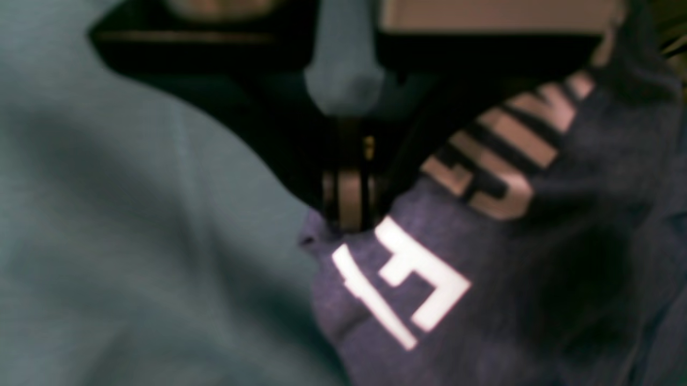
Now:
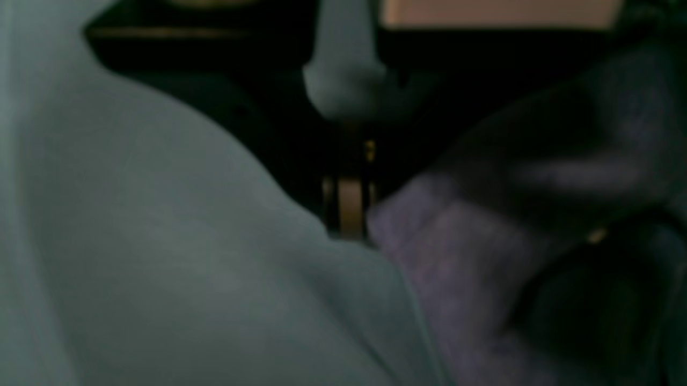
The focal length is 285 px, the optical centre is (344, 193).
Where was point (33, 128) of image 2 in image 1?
[261, 279]
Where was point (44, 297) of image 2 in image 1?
out of view
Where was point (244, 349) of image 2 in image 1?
out of view
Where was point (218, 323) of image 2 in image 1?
out of view
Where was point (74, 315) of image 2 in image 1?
out of view
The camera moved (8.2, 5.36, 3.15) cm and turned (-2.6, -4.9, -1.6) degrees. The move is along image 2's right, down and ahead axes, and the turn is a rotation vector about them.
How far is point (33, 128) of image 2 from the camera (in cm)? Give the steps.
Same point in image 1: (261, 279)
Lens distortion: small
With the camera's turn undone = (261, 279) rotated by (2.6, 4.9, 1.6) degrees = (286, 262)
Parallax in x = 286 − 33 = 253 px
Pixels from centre = 286 − 344 = -58 px
Depth = (focal length × move right − pixels from centre × move ahead) / parallax = (285 × 8.2 − (-58) × 3.15) / 253 = (2337 − (-182.7)) / 253 = 2519.7 / 253 = 10.0 cm
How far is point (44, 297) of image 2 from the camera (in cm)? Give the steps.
Same point in image 1: out of view, so can't triangulate
Depth ≈ 9.9 cm
